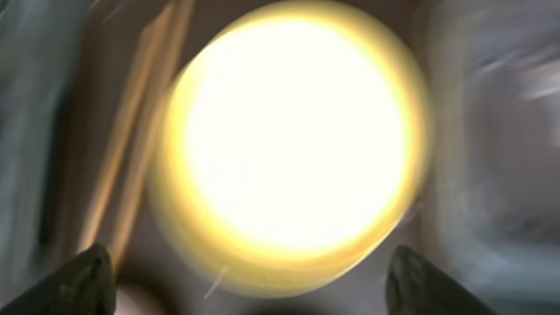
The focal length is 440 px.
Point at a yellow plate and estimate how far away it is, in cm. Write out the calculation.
Pixel: (292, 155)
Endpoints: (183, 254), (398, 39)
Apparent size = sqrt((398 - 183)^2 + (254 - 39)^2) = 304 px
Actual size ≈ 22.3 cm
Distance from the camera = focal length * actual size / apparent size = 440 * 22.3 / 304 = 32.3 cm
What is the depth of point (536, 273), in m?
0.24
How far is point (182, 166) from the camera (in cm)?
34.7
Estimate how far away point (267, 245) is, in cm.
31.1
